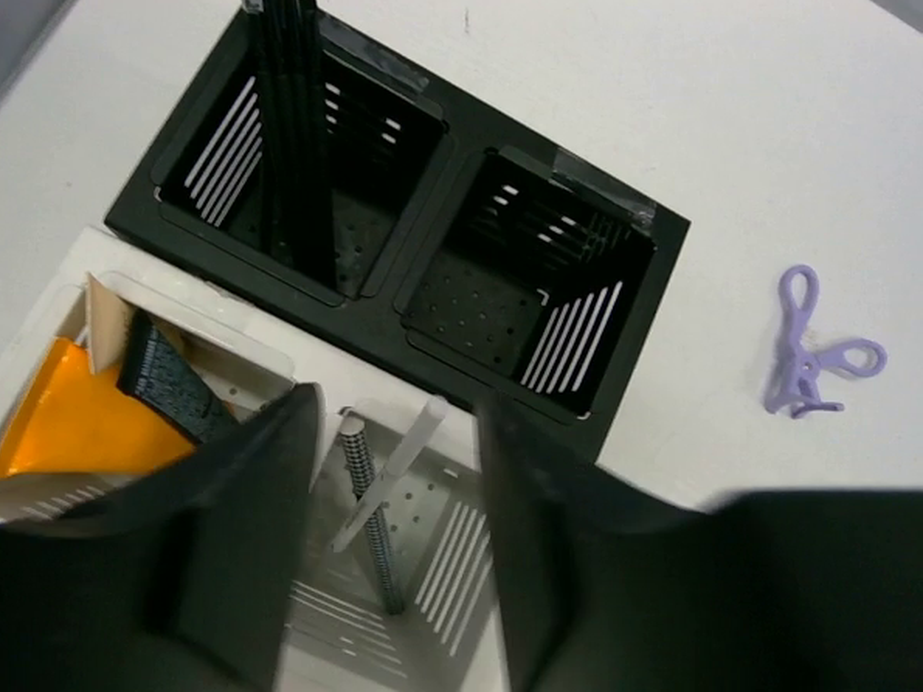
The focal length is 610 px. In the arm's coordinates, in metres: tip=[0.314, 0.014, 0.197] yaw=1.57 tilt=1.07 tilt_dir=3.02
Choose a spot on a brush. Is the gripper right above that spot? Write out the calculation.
Brush: pixel (171, 385)
Spot straight below the gripper: (368, 407)
Error right in the picture ≈ -0.064 m
Error up in the picture ≈ 0.007 m
Picture right, in the arm's axes = (cos(yaw), sin(yaw)) = (cos(1.57), sin(1.57)) = (0.001, 1.000)
Picture up, in the arm's axes = (-sin(yaw), cos(yaw)) = (-1.000, 0.001)
Move = error right × picture right + error up × picture up = -0.064 × (0.001, 1.000) + 0.007 × (-1.000, 0.001) = (-0.007, -0.064) m
New position = tip + move = (0.314, 0.014) + (-0.007, -0.064) = (0.307, -0.050) m
Distance to move = √((-0.007)² + (-0.064)²) = 0.064 m
Lined up (within 0.02 m)? 0.064 ≥ 0.02, so no
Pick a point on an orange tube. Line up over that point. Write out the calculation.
Orange tube: pixel (79, 432)
Spot straight below the gripper: (368, 407)
Error right in the picture ≈ -0.093 m
Error up in the picture ≈ -0.008 m
Picture right, in the arm's axes = (cos(yaw), sin(yaw)) = (cos(1.57), sin(1.57)) = (0.001, 1.000)
Picture up, in the arm's axes = (-sin(yaw), cos(yaw)) = (-1.000, 0.001)
Move = error right × picture right + error up × picture up = -0.093 × (0.001, 1.000) + (-0.008) × (-1.000, 0.001) = (0.008, -0.093) m
New position = tip + move = (0.314, 0.014) + (0.008, -0.093) = (0.322, -0.079) m
Distance to move = √(0.008² + (-0.093)²) = 0.093 m
Lined up to begin with (within 0.02 m)? 0.093 ≥ 0.02, so no
